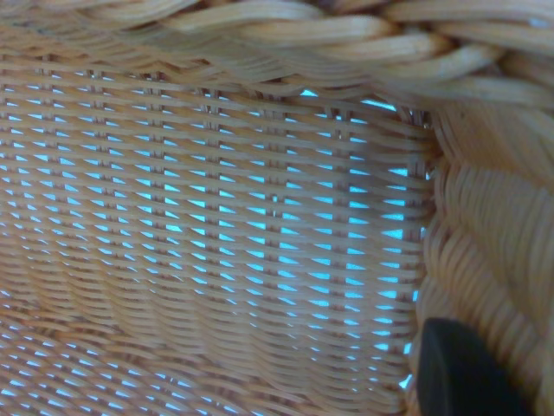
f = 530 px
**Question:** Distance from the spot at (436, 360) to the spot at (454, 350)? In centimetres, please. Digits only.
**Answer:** 0.7

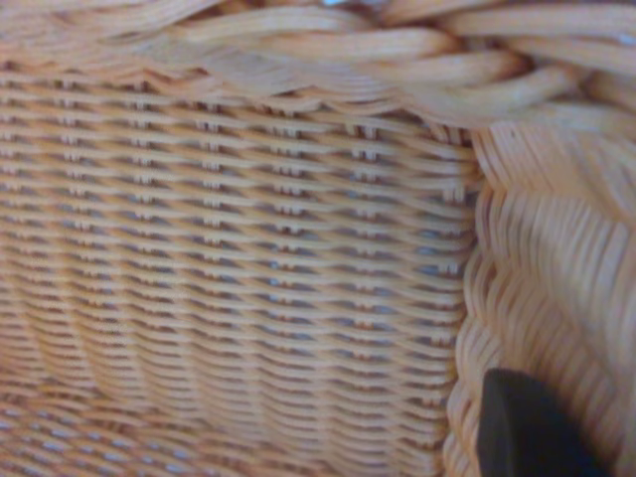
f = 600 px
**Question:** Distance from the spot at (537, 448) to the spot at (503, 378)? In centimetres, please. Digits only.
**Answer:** 2.4

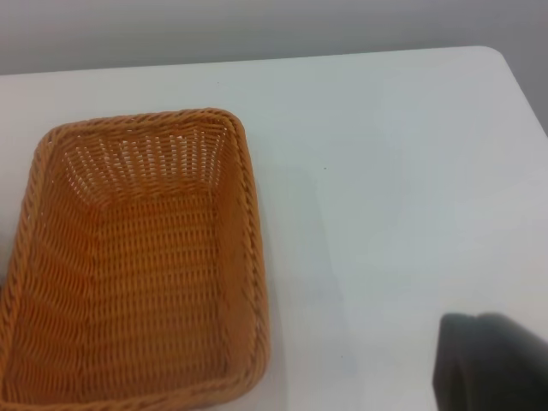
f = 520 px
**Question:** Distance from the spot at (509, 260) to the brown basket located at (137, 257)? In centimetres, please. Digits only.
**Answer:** 36.1

